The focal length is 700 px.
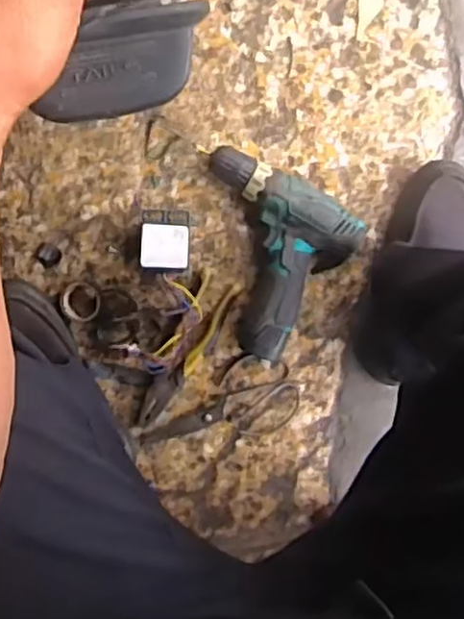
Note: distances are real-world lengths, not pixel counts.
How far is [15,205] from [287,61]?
344 millimetres

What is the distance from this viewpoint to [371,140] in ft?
2.64

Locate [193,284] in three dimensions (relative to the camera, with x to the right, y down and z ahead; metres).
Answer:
(-0.043, -0.028, 0.790)

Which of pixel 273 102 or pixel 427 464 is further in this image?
pixel 273 102

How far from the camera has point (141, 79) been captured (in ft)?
2.06

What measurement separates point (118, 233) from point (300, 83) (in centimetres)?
26.6

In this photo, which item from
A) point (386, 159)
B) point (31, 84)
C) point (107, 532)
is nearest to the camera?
point (31, 84)

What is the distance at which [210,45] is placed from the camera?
0.77 meters

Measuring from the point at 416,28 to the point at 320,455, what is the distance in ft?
1.66

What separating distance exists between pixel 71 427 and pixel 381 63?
1.859 feet

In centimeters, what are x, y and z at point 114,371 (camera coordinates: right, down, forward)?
(-13.4, 7.0, 80.6)

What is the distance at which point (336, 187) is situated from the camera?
2.650ft

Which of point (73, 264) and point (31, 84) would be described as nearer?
point (31, 84)

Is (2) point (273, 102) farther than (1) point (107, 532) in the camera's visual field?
Yes

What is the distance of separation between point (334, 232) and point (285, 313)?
0.341ft

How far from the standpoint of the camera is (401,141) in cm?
80.9

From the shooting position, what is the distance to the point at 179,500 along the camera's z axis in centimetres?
83.5

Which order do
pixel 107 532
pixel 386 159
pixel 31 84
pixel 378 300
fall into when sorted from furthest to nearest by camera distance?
1. pixel 386 159
2. pixel 378 300
3. pixel 107 532
4. pixel 31 84

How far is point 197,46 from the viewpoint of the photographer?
0.77 m

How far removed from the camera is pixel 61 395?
449mm

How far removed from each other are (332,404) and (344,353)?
62 millimetres

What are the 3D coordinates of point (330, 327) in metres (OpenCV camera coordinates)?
(0.116, 0.020, 0.826)

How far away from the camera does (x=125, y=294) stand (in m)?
0.80
